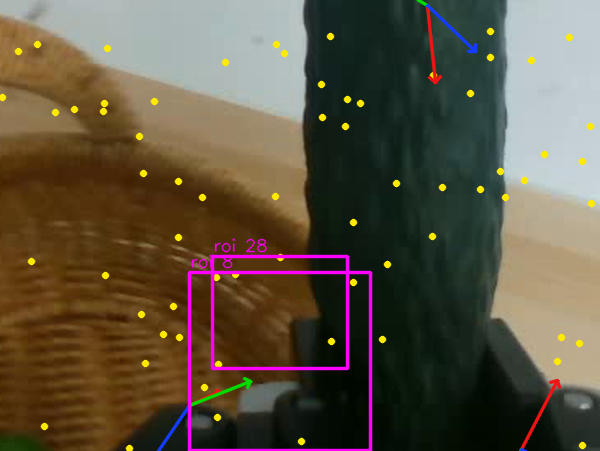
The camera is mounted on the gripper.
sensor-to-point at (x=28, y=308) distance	36.5cm
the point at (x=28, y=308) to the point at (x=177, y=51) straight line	14.3cm
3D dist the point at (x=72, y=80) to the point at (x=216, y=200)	6.3cm
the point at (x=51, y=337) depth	36.7cm
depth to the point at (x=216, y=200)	33.6cm
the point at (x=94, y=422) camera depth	36.0cm
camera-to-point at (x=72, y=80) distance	31.1cm
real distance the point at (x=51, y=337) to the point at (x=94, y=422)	3.5cm
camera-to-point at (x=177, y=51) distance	44.5cm
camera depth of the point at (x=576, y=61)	45.9cm
